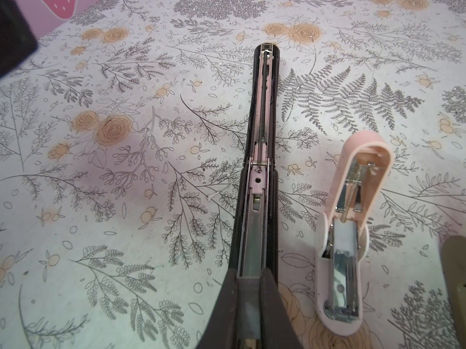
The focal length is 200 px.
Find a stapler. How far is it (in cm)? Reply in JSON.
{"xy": [366, 155], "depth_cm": 10.2}
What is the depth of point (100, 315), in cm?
13.4
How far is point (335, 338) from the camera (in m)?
0.121
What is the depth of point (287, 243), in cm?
14.8
